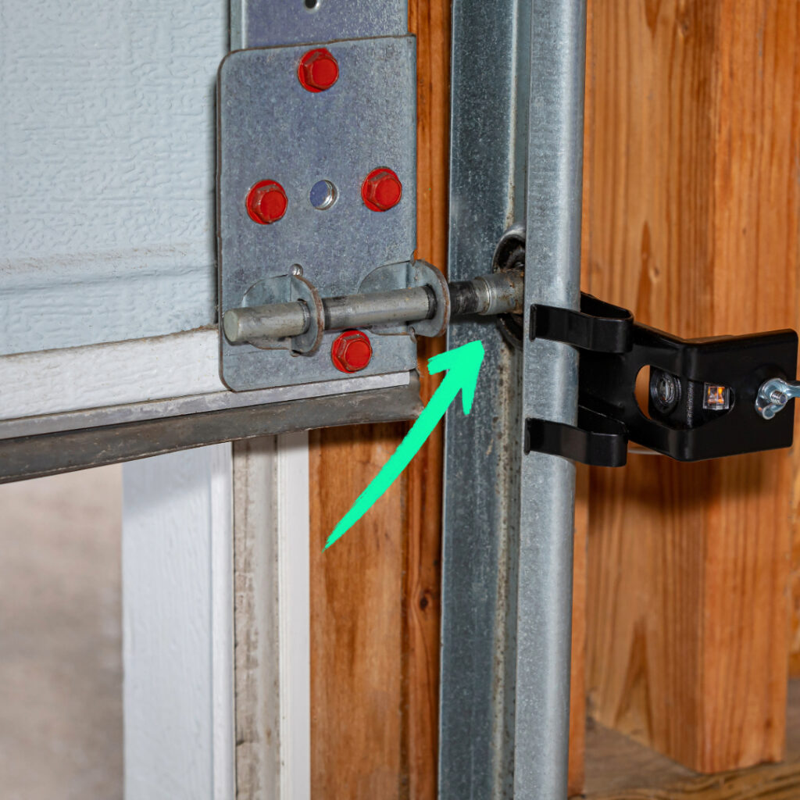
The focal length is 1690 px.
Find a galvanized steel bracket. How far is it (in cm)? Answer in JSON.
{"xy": [310, 204], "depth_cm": 57.9}
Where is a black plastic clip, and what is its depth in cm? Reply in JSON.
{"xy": [676, 388], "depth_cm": 58.3}
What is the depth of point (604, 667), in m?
0.863
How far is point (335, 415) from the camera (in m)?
0.603
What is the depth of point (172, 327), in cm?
58.5
